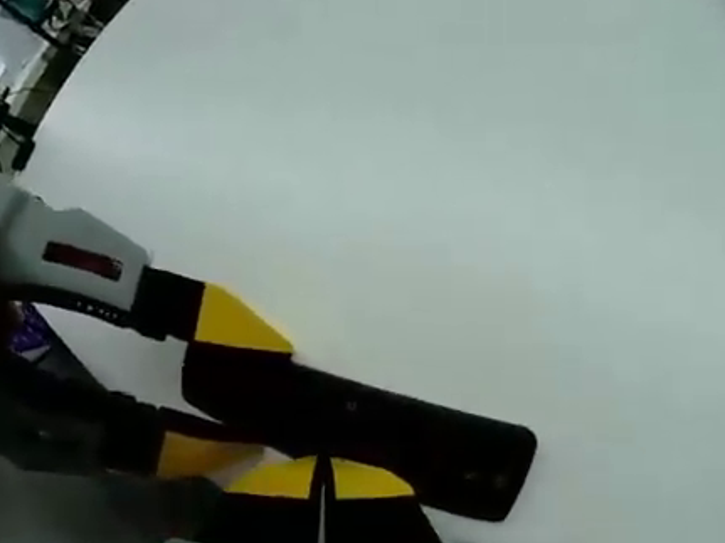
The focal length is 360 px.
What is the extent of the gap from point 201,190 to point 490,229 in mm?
165

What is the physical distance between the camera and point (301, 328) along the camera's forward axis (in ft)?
0.505

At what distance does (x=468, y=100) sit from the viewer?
0.161 m

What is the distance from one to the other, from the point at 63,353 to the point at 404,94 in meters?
0.301

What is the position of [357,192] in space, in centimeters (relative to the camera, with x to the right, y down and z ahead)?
(-0.2, -3.7, 16.4)

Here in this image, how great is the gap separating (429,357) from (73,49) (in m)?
2.262

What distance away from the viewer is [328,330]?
150 millimetres

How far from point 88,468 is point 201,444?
4.5cm

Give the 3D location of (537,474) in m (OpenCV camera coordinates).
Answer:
(0.071, 0.077, 0.110)

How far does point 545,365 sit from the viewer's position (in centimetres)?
12.1

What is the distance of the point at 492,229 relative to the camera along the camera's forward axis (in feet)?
0.465

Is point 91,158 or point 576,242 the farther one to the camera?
point 91,158

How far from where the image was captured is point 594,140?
0.450 ft

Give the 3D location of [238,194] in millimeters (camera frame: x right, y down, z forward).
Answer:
(-69, -44, 187)

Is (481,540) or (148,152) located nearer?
(481,540)

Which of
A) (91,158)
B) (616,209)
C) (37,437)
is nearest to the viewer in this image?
(37,437)

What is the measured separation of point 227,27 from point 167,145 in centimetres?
13.8

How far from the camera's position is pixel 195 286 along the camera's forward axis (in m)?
0.109

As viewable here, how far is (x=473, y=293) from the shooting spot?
0.137m

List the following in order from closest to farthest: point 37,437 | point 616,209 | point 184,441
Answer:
point 37,437
point 184,441
point 616,209

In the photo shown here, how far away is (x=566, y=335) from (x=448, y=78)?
14.0cm

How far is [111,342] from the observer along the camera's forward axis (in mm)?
190

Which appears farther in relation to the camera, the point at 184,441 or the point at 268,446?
the point at 268,446
